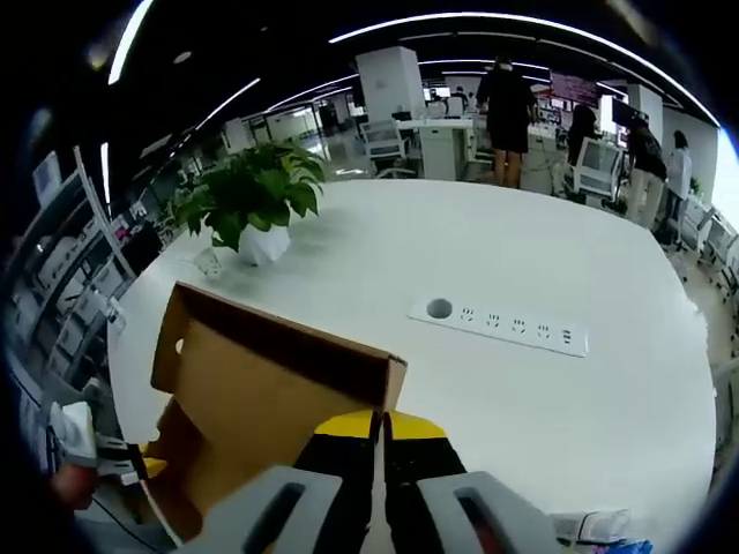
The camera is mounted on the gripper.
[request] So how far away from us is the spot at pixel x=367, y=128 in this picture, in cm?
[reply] 249.8
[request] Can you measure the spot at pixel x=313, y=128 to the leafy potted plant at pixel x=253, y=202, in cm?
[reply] 595.0
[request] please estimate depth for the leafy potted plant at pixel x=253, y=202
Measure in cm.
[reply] 44.2
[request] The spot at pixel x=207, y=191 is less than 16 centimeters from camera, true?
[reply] No.
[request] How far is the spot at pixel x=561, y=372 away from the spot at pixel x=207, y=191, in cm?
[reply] 67.8
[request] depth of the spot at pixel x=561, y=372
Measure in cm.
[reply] 25.9
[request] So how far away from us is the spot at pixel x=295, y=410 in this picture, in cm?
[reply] 15.9
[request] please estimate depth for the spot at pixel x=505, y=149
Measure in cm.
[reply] 191.0
